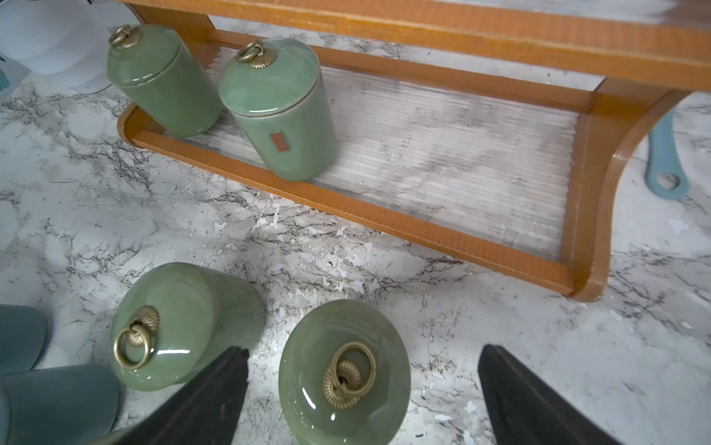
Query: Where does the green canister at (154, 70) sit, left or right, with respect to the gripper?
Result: Measured against the claw, the green canister at (154, 70) lies left.
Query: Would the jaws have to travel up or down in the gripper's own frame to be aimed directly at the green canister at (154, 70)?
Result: In the tool frame, pointing straight at the green canister at (154, 70) requires the gripper to move up.
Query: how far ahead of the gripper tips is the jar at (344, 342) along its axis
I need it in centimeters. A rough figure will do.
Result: Measured along the approach axis, the fingertips are short of the jar at (344, 342) by 3 cm.
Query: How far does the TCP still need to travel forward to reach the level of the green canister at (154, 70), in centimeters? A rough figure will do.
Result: Along the gripper's pointing direction, the green canister at (154, 70) lies ahead of the fingertips by 19 cm.
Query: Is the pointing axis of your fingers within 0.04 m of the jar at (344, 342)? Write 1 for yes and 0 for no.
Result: 1
